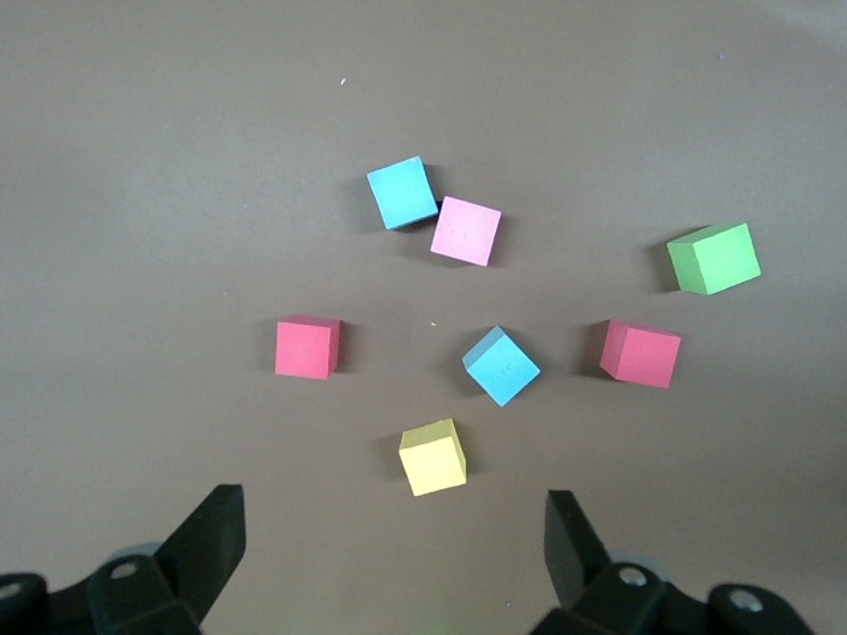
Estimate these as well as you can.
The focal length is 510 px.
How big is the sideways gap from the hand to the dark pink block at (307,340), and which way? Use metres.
Left: 0.122 m.

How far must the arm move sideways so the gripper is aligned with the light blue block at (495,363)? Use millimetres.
Right: 84 mm.

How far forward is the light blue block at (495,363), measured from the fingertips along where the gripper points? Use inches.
About 15.7 in.

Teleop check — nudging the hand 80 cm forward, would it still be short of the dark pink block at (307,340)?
Nope.

